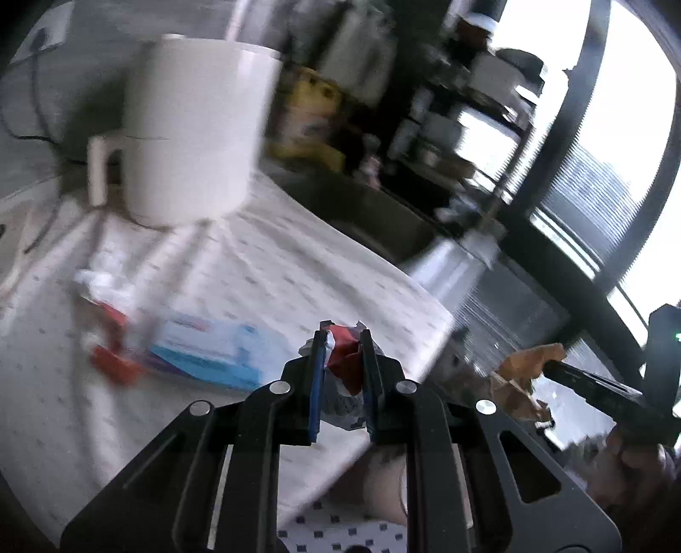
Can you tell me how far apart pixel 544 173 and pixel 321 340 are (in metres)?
0.815

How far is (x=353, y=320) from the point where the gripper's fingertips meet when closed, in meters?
0.170

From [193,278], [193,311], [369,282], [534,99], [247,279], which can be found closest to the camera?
[193,311]

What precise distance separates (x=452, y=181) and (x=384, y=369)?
640 mm

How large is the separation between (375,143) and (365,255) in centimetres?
37.1

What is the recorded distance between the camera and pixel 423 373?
0.931ft

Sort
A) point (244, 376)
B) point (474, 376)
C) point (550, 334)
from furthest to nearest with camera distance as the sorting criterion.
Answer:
point (474, 376)
point (550, 334)
point (244, 376)

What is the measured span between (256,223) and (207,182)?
0.102 m

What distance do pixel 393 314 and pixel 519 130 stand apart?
532 mm

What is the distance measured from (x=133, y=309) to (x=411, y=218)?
59.4 centimetres

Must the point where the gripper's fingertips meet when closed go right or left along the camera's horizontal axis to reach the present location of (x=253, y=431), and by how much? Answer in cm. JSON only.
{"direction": "left", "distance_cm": 2.2}

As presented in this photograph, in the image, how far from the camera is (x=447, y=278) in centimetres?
44.8

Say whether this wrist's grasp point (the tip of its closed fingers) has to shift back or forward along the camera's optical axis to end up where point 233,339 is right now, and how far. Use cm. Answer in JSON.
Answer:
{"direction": "forward", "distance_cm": 7.7}

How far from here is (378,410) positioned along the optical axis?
0.224 feet

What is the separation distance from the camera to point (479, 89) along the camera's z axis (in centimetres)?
45.1

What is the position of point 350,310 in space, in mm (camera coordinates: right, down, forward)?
(12, 45, 307)

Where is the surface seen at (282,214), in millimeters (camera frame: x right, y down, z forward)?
(-92, -93, 404)

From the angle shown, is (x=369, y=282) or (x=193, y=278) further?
(x=369, y=282)

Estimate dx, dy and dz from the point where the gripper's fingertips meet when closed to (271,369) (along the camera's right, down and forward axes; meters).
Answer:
(-0.063, 0.053, 0.091)

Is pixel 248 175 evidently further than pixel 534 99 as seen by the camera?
No

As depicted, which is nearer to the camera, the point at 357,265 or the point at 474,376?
the point at 357,265

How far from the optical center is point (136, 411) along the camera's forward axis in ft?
0.466

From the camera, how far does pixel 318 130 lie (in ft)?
1.966

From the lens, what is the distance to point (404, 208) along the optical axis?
2.053 feet

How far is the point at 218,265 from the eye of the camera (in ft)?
0.958

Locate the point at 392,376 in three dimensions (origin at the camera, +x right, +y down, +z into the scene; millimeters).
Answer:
(18, 35, 83)

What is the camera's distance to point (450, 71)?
506mm
